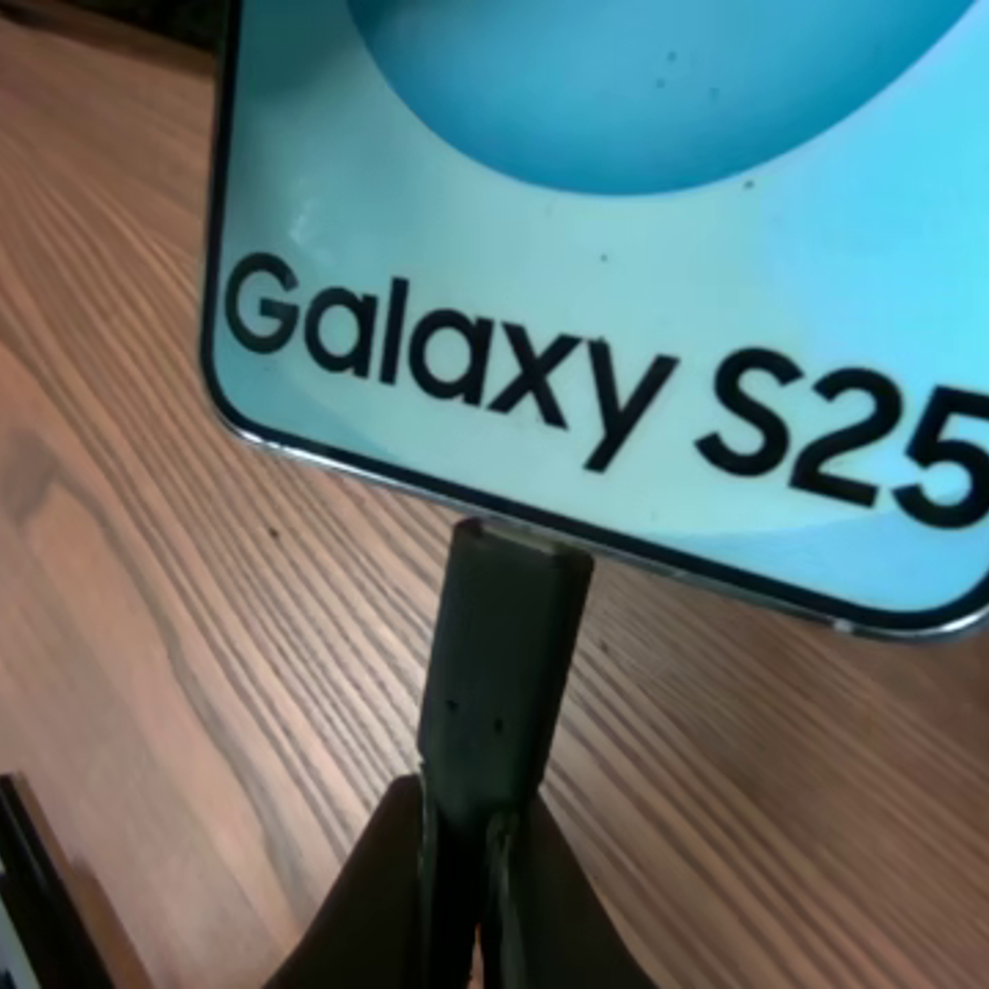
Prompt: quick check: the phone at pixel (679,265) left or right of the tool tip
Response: For the phone at pixel (679,265), it's right.

